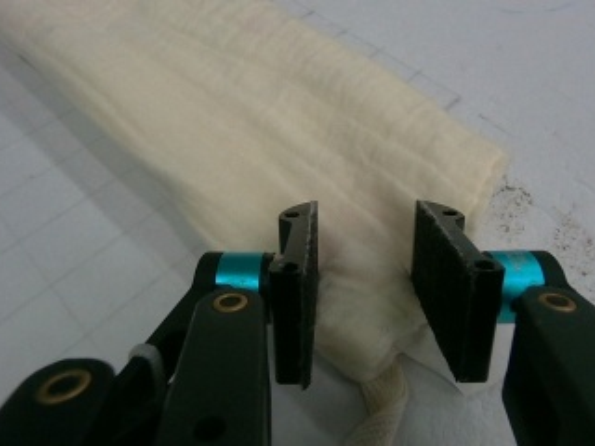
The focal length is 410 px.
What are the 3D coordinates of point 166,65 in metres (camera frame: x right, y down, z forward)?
(-0.050, -0.061, 0.160)

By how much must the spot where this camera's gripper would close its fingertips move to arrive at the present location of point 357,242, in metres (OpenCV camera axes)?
(-0.001, -0.001, -0.007)

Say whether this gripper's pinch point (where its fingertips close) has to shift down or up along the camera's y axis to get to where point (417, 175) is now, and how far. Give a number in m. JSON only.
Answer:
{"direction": "up", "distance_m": 0.020}

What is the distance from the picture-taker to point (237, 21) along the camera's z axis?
166 millimetres

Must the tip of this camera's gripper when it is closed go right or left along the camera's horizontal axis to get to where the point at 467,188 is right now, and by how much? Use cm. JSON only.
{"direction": "right", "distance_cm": 2.9}

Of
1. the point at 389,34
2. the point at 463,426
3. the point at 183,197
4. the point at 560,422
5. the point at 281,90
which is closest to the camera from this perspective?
the point at 560,422

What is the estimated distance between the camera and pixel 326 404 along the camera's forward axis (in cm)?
9.7

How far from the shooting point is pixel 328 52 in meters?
0.145

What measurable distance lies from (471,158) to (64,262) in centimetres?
11.9

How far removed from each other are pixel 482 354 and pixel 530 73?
0.134 metres

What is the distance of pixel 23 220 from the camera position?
0.421ft

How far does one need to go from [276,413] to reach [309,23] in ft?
0.504

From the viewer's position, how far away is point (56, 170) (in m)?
0.138

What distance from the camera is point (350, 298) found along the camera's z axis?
3.75 inches

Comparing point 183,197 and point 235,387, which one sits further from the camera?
point 183,197

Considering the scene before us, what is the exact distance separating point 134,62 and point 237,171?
0.241ft

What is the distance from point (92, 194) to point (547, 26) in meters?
0.195

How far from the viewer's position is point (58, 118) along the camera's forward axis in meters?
0.150

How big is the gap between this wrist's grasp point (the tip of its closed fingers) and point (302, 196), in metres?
0.022

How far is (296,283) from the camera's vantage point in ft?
0.225

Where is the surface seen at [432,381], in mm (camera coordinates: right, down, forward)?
(34, 39, 98)

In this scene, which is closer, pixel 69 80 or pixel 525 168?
pixel 525 168

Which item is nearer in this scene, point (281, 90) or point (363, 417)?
point (363, 417)

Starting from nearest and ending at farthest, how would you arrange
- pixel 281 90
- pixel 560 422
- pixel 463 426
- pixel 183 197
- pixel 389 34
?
pixel 560 422
pixel 463 426
pixel 183 197
pixel 281 90
pixel 389 34

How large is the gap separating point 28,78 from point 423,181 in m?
0.154

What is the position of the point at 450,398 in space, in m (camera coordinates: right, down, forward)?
(0.037, 0.043, 0.096)

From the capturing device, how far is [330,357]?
9.0 cm
